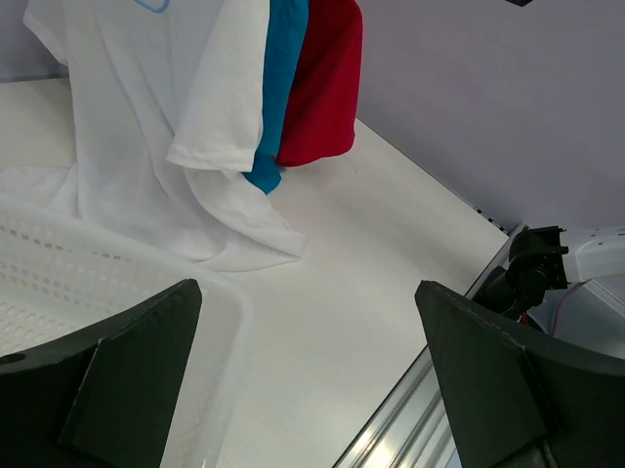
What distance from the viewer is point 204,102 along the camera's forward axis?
1.053 feet

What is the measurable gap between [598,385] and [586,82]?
820 millimetres

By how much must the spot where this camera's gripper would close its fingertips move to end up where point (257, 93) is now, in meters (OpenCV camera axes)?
(-0.047, -0.144, 0.178)

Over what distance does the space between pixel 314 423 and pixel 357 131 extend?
640mm

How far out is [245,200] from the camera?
0.53 meters

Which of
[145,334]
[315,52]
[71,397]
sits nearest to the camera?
[71,397]

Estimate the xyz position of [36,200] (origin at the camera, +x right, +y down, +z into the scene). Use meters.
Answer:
(-0.334, -0.045, 0.454)

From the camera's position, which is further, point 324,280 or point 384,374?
point 324,280

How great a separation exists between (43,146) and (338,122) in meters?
0.41

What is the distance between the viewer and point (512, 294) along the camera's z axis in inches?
21.47

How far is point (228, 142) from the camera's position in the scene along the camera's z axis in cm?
34.3

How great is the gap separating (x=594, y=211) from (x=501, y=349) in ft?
2.76

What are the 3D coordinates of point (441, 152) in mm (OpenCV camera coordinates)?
(300, -200, 890)

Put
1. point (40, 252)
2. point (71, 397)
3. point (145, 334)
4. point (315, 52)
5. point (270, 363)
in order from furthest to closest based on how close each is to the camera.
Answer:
point (315, 52) → point (270, 363) → point (40, 252) → point (145, 334) → point (71, 397)

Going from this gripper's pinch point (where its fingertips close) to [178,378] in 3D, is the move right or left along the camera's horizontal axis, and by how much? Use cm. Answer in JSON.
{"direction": "left", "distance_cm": 4.3}

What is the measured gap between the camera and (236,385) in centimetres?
29.2

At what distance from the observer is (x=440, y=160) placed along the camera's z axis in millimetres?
899

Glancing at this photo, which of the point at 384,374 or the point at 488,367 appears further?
the point at 384,374

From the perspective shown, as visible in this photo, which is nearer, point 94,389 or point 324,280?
point 94,389

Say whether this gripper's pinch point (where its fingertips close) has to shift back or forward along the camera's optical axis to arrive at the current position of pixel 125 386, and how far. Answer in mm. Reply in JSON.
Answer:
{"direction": "back", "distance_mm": 60}

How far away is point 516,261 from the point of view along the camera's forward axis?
522 mm

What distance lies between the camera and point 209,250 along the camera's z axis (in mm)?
494

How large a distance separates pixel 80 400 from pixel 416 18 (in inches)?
36.60

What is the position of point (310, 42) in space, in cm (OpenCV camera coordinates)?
(-0.5, -26.5, 51.3)

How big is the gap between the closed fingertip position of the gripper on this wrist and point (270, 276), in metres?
0.36

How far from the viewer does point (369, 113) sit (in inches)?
38.12

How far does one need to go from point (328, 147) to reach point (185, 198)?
0.765ft
